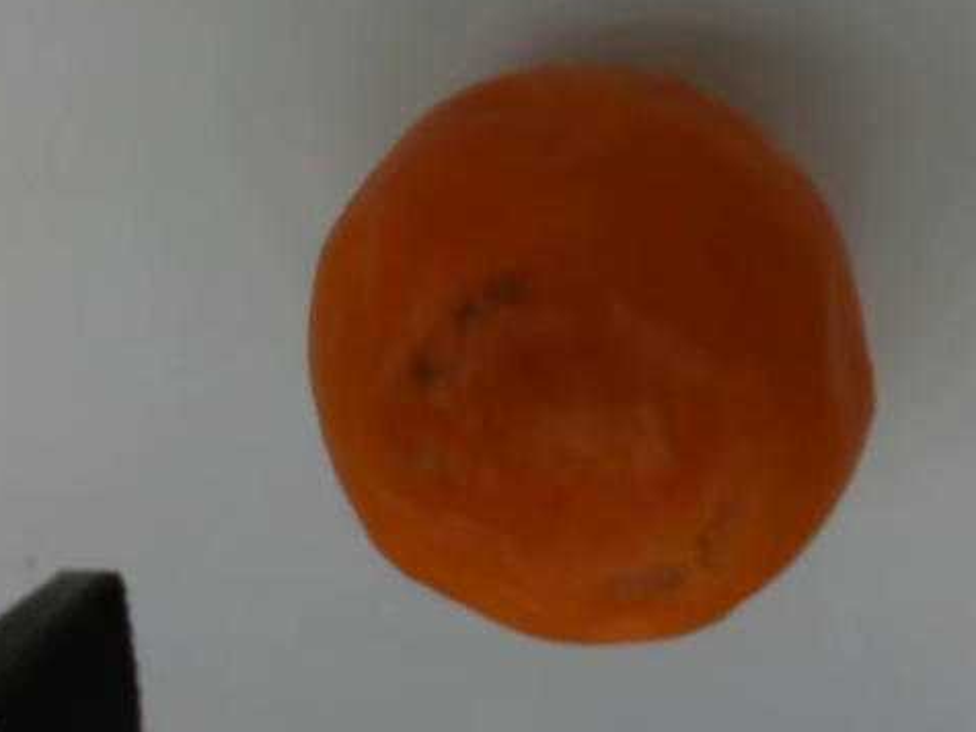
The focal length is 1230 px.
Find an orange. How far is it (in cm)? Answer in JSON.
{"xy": [588, 350], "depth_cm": 13.6}
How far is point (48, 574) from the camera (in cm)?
22.7
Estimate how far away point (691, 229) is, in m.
0.144
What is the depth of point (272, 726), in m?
0.238
